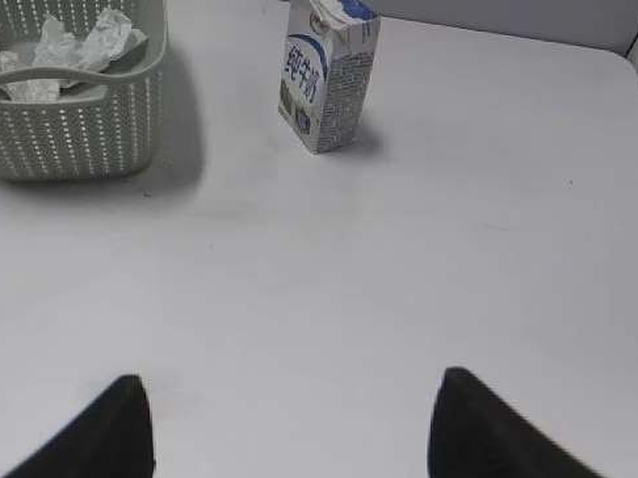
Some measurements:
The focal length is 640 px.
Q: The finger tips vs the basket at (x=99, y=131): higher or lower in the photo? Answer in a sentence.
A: The finger tips are lower in the photo.
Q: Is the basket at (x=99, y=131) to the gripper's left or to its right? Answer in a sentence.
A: The side of the gripper that the basket at (x=99, y=131) is on is the left.
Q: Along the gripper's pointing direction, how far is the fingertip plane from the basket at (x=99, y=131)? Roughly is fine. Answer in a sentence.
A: Only counting the approach direction, the basket at (x=99, y=131) is forward of the fingertip plane by 35 centimeters.
